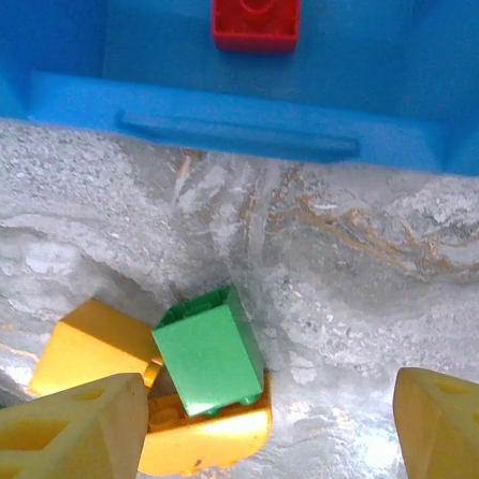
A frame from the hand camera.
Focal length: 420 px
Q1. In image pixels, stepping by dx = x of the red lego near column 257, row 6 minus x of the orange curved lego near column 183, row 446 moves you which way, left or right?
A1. right

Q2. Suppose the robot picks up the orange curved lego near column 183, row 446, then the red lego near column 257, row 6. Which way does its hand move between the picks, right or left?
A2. right

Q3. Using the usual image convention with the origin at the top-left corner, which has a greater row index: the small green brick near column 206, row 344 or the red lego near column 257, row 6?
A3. the small green brick

